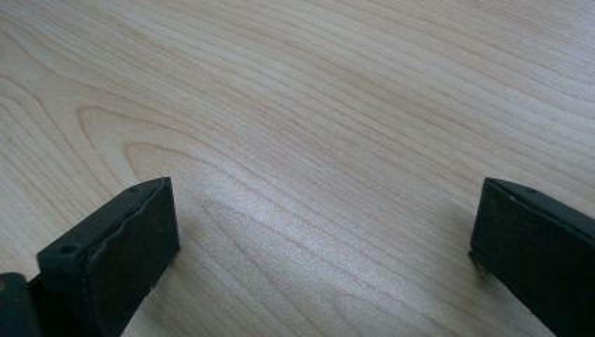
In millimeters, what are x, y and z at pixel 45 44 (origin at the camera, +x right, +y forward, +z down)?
(-114, 137, -56)

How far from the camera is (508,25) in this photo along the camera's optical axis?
14.1 cm

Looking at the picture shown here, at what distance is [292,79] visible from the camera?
127 mm

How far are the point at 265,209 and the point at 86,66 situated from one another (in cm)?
10.3

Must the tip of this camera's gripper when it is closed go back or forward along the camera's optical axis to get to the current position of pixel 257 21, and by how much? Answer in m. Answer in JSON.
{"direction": "forward", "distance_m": 0.030}

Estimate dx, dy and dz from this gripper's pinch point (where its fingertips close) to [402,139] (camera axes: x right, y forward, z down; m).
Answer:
(0.030, 0.001, -0.017)

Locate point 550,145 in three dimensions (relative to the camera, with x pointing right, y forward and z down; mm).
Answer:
(94, 112, -8)

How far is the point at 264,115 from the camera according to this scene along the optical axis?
0.118 m

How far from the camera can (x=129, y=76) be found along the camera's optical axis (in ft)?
0.421

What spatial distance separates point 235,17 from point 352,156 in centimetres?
9.0

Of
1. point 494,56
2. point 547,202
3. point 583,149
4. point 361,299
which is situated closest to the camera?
point 547,202

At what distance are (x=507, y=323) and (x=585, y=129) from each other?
3.23 inches

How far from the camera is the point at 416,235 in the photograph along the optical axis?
0.097m

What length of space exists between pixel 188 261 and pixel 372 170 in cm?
6.8

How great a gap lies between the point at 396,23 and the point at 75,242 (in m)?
0.147

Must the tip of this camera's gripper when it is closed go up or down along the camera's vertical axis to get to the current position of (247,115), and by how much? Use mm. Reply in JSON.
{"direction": "up", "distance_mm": 27}

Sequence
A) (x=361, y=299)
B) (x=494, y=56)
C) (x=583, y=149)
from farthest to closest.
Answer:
(x=494, y=56), (x=583, y=149), (x=361, y=299)

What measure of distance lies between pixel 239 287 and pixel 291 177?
0.039 meters

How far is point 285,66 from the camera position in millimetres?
130

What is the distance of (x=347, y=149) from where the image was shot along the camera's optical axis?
0.112m

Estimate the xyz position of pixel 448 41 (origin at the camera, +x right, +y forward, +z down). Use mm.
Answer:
(68, 136, -57)

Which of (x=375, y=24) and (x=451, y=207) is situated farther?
(x=375, y=24)

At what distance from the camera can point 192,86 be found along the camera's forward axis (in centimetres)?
12.5

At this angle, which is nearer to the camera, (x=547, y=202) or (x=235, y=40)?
(x=547, y=202)

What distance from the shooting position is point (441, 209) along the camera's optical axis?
0.101 m

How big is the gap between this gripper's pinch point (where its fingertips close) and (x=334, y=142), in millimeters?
17

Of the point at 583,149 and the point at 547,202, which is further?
the point at 583,149
